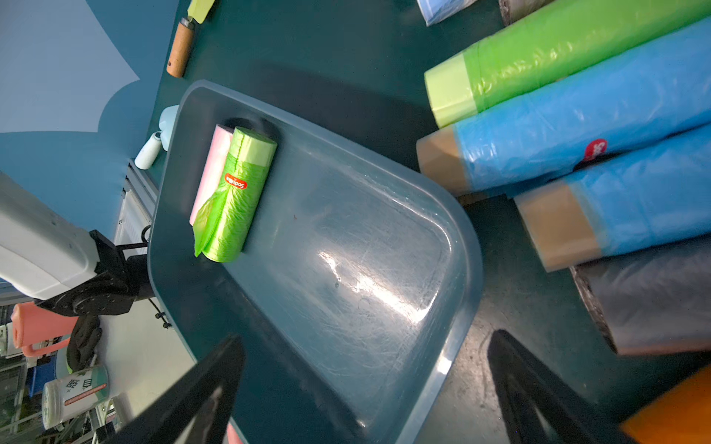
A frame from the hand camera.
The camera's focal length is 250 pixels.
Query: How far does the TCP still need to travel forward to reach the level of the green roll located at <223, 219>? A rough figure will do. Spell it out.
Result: Seven inches.
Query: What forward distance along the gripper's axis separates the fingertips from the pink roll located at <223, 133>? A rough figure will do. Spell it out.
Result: Nine inches.
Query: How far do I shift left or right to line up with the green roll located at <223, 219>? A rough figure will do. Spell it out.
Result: Left six inches.
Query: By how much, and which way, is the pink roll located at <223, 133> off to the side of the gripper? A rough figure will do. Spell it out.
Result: Left six inches.
